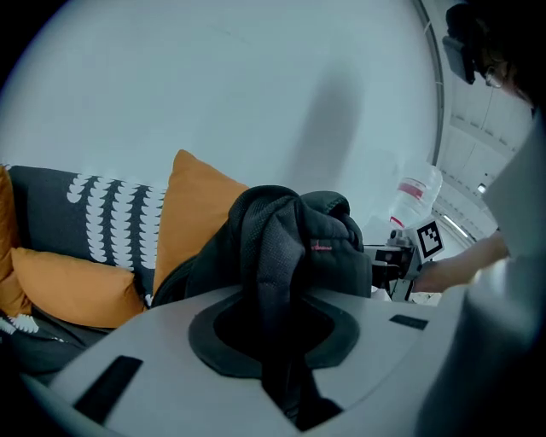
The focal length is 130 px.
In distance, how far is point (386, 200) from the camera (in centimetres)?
68.3

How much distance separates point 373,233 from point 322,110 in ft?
2.494

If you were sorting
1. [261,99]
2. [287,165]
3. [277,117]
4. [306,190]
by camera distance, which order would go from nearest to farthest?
[261,99], [277,117], [287,165], [306,190]

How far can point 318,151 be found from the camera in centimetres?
36.9

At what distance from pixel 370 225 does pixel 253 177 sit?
815 mm

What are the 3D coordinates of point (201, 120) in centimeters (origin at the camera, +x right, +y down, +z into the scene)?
(-14.3, -20.1, 20.8)

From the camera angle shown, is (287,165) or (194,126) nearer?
(194,126)

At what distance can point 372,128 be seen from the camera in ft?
1.283

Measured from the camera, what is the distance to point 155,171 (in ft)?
0.712

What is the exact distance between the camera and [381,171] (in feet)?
1.958

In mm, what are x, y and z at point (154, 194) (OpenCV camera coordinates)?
(-247, -52, 217)

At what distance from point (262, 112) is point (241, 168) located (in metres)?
0.144

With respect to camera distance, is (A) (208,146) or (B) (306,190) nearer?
(A) (208,146)

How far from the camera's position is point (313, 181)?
0.432 metres

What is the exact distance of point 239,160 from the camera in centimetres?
29.5

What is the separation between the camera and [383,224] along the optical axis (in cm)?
65.1

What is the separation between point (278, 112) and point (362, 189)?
585 mm

